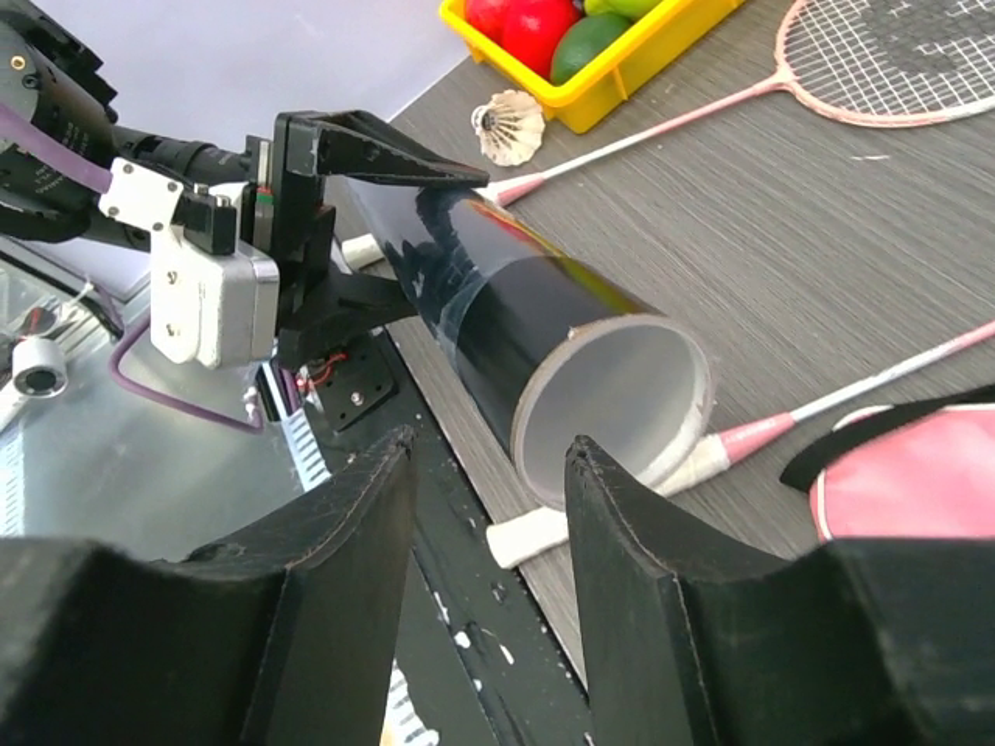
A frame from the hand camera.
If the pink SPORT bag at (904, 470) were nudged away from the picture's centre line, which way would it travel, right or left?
Right
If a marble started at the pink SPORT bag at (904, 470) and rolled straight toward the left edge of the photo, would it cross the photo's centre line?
Yes
